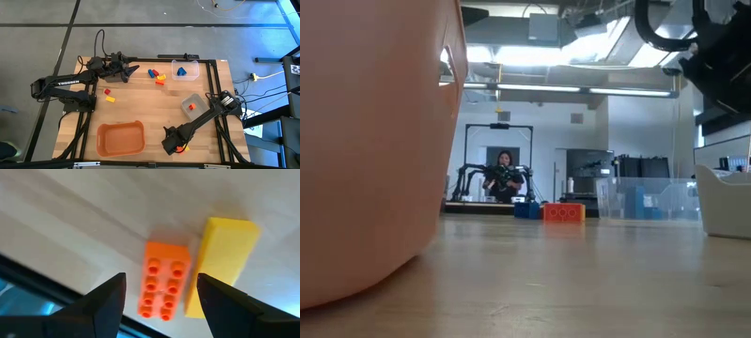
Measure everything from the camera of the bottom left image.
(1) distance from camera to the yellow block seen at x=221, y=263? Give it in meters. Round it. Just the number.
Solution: 0.11
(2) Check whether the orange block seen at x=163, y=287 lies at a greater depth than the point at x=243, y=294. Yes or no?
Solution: Yes.
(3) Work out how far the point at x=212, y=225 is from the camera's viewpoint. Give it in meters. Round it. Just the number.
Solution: 0.10
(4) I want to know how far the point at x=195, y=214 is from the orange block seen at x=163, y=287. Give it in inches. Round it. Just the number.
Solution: 2
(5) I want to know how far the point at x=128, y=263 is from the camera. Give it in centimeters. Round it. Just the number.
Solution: 13
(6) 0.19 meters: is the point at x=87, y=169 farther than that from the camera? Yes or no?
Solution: No.
